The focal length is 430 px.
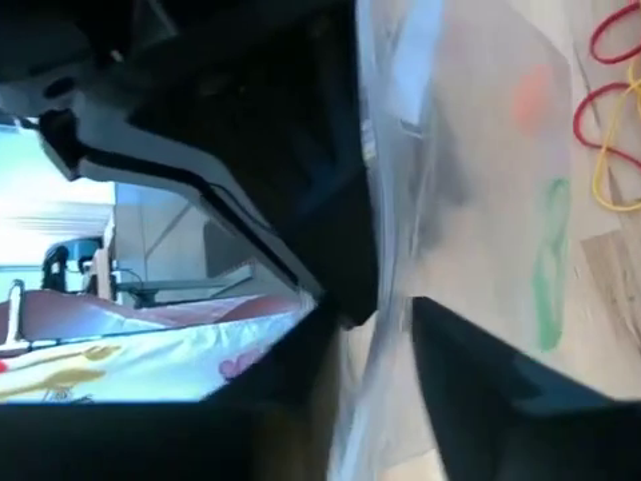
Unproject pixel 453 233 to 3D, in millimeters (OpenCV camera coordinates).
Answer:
(102, -6, 326)

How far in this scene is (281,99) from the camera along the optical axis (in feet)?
0.292

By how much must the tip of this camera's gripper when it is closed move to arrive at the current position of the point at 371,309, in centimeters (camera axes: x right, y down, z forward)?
(-0.2, -0.2, 0.5)

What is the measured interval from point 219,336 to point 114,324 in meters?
0.476

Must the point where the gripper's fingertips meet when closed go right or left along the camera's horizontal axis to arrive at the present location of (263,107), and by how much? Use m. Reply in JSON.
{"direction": "left", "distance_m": 0.027}

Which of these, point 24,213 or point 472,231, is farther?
point 24,213

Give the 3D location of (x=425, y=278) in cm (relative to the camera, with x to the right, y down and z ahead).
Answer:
(8.6, 3.1, 34.9)

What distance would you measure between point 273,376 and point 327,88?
2.37 inches

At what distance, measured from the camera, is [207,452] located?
0.035m

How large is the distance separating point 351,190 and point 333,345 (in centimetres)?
3.9

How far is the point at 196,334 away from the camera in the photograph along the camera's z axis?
1107 millimetres

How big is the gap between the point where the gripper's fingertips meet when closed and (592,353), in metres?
0.199

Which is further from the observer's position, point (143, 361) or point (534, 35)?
point (143, 361)

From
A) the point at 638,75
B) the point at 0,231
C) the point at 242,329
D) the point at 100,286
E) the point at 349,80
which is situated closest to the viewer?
the point at 349,80

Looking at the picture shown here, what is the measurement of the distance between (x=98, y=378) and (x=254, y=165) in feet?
3.485

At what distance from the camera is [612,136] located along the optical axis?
23.3 cm

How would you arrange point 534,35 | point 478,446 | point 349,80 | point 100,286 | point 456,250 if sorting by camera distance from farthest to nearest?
1. point 100,286
2. point 456,250
3. point 534,35
4. point 349,80
5. point 478,446

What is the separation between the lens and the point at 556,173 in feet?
0.852

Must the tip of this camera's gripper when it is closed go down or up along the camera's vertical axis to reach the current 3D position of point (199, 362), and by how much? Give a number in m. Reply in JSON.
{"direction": "down", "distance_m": 0.286}

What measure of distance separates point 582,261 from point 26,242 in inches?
203.84

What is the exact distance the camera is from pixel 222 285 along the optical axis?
9.178 ft

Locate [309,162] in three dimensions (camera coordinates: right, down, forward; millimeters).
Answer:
(-2, -17, 95)

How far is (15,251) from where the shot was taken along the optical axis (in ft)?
14.297

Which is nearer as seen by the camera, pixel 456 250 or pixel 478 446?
pixel 478 446

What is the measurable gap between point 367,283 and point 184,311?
161.6 centimetres

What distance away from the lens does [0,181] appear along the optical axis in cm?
435.7

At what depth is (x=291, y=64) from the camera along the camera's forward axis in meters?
0.088
